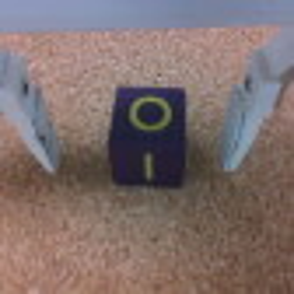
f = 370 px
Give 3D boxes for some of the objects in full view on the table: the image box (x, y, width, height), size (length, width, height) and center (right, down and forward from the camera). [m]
- dark purple cube: [108, 88, 78, 98]; [0.038, 0.035, 0.036]; [0.001, -0.003, 0.182] m

